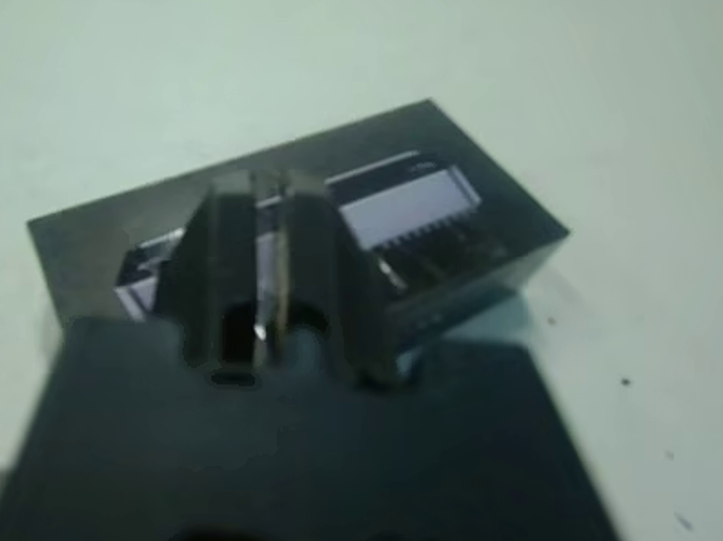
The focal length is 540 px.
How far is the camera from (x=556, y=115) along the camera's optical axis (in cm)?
20.7

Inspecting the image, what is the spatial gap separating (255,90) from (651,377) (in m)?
0.141

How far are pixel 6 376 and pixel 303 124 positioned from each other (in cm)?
11.4

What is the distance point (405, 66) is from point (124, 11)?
4.36 inches

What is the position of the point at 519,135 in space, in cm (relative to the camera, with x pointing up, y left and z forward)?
(4.7, -5.4, 19.5)

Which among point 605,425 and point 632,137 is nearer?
point 605,425

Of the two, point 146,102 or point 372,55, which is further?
point 372,55

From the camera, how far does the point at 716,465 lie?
0.139 meters

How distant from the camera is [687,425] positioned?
0.143 metres

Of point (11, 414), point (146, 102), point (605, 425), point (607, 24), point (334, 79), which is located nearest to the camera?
point (11, 414)

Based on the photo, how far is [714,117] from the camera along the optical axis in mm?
228

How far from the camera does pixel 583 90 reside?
0.724 feet

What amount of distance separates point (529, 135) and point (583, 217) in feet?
0.121

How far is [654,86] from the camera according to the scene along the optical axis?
234mm

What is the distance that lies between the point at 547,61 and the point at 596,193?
74 millimetres

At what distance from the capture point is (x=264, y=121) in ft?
0.559

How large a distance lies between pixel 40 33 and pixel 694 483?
0.231 metres

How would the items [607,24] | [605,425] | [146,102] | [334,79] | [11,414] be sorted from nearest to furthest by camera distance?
[11,414] → [605,425] → [146,102] → [334,79] → [607,24]

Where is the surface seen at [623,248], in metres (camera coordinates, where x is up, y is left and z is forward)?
(0.007, -0.075, 0.172)

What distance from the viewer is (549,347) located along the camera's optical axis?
14.5 cm

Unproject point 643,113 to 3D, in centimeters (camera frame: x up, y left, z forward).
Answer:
(5.9, -10.4, 21.8)

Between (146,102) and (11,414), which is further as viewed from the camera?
(146,102)

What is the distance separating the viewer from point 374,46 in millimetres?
210
